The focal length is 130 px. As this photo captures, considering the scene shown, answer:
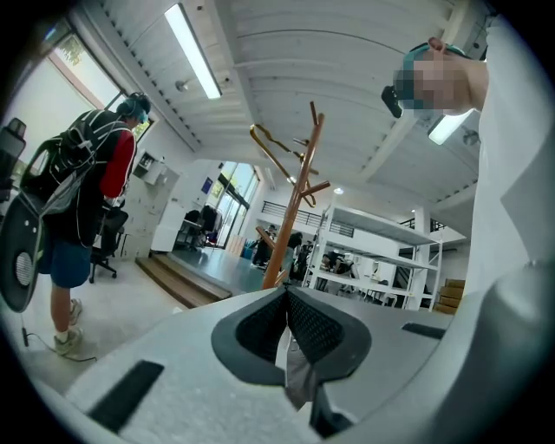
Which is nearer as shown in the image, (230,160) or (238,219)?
(230,160)

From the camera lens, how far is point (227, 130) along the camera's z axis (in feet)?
6.979

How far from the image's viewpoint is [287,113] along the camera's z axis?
1546 mm

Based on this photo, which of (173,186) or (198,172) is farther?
(198,172)

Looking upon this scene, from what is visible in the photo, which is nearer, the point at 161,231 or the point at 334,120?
the point at 334,120

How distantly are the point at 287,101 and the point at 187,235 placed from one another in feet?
12.148

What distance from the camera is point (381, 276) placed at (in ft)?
14.197

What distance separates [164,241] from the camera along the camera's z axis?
2.107 metres

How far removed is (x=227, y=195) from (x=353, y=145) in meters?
4.562

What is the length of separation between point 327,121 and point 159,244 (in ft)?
11.720

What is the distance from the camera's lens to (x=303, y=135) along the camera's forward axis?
1874 millimetres

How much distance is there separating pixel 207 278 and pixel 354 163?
3.315 meters

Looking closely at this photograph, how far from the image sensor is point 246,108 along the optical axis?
141.3 centimetres

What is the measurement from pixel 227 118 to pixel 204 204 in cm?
252.2

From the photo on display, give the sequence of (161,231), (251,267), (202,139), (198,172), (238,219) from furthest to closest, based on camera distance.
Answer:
(238,219)
(251,267)
(198,172)
(202,139)
(161,231)

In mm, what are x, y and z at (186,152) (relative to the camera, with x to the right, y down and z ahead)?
(-2249, -1645, 2471)

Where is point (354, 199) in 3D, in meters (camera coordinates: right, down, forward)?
(3.347, -1.018, 5.561)

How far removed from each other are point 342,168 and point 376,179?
0.729 metres

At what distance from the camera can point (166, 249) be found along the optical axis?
2.178 metres

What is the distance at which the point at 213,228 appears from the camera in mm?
3905

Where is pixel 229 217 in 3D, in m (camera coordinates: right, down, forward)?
(-2.191, -0.197, 5.277)

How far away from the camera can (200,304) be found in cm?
136.6

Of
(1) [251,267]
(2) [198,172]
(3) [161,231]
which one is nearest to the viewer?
(3) [161,231]
